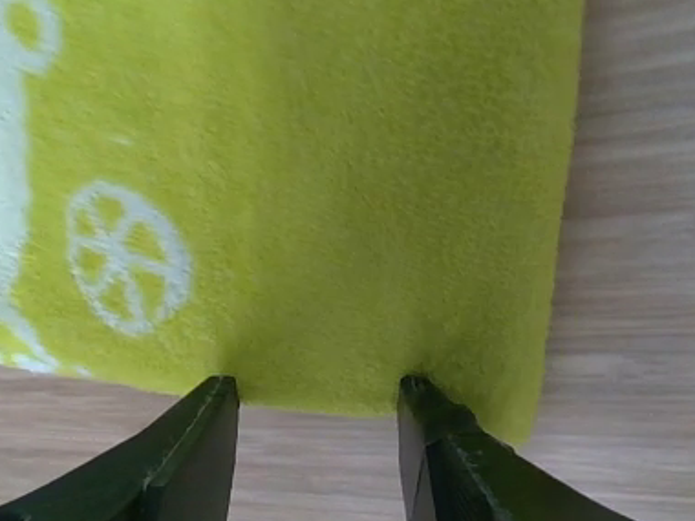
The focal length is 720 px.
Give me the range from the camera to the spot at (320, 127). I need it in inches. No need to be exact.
5 in
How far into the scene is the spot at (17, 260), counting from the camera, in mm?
152 mm
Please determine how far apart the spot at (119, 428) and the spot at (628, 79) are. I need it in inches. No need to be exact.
6 in
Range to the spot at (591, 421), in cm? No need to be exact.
14 cm
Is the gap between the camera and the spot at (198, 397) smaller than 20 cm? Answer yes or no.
yes
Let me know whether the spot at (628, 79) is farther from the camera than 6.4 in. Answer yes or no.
no
